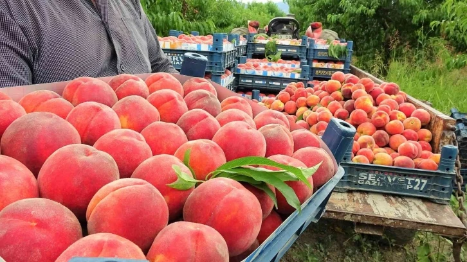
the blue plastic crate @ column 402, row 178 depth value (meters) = 1.8
